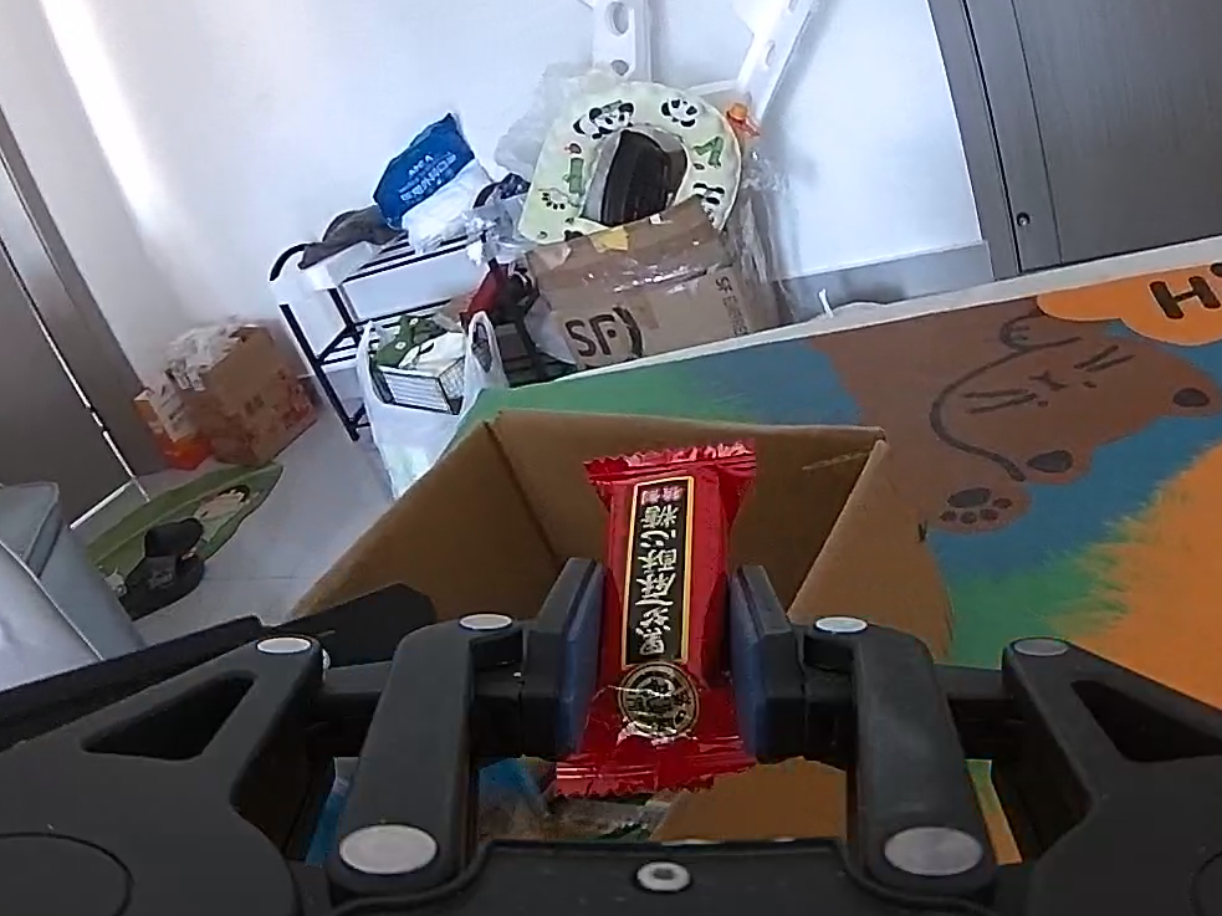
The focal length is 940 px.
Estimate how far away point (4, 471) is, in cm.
226.1
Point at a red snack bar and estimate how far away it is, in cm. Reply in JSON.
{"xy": [660, 727], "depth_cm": 11.6}
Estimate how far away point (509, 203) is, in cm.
177.0
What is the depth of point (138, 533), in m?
2.255
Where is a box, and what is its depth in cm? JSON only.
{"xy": [653, 285], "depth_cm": 177.3}
